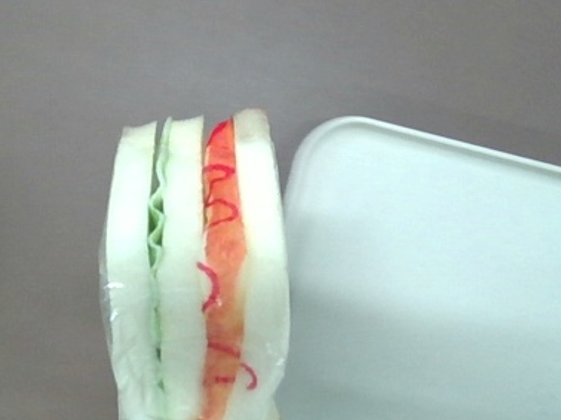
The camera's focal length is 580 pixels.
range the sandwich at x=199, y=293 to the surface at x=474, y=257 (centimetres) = 25
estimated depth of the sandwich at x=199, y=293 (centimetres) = 13
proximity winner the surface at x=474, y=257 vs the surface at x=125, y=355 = surface at x=125, y=355
